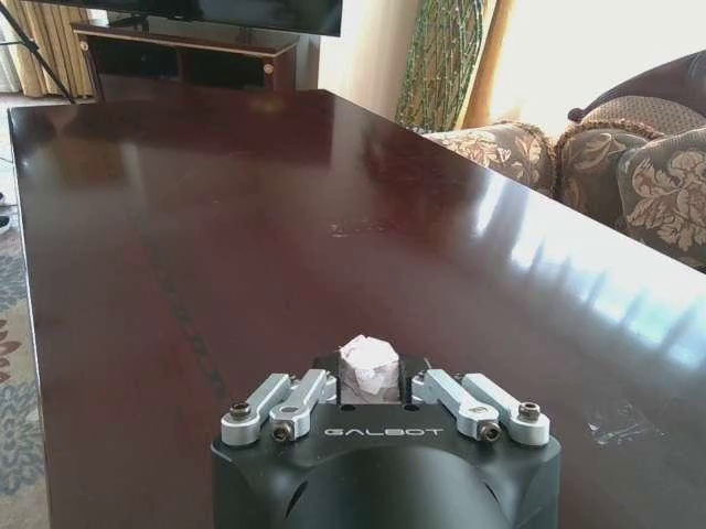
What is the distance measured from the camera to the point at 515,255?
346mm

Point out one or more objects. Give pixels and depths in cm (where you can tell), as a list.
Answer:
- small crumpled white paper wad (366,366)
- low dark cabinet (188,50): 211.1 cm

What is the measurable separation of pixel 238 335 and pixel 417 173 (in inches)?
11.66

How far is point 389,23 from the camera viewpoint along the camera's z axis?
2.52 m

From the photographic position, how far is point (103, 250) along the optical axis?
30.0 cm

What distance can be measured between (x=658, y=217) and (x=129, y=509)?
125.9 centimetres

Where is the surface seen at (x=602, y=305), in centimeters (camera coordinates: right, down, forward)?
(17.8, 2.7, 29.9)

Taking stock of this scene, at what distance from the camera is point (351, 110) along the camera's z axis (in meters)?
0.65

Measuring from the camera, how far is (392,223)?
1.221ft

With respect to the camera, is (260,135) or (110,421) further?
(260,135)

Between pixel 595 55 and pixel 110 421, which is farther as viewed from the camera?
pixel 595 55

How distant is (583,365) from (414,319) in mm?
100

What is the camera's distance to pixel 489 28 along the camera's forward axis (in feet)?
7.44

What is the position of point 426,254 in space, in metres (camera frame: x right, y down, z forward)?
(0.061, -0.010, 0.336)

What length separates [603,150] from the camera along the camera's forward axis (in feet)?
4.08

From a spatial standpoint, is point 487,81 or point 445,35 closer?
point 445,35

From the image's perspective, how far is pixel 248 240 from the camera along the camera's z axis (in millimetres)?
328

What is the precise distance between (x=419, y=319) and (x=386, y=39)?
8.821ft
